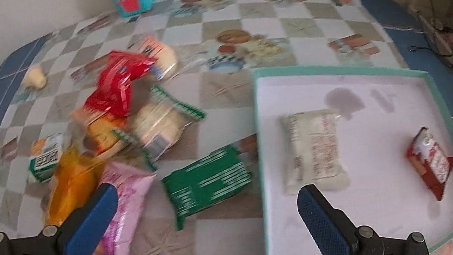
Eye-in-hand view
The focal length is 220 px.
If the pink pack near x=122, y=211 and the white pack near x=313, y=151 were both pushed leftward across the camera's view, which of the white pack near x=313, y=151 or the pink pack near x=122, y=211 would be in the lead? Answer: The pink pack.
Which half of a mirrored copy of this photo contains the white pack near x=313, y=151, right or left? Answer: Left.
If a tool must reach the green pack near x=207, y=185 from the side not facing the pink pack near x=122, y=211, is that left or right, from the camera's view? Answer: Right.
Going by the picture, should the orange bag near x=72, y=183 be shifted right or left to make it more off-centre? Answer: Left.
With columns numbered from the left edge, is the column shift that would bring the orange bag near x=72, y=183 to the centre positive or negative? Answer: Positive.
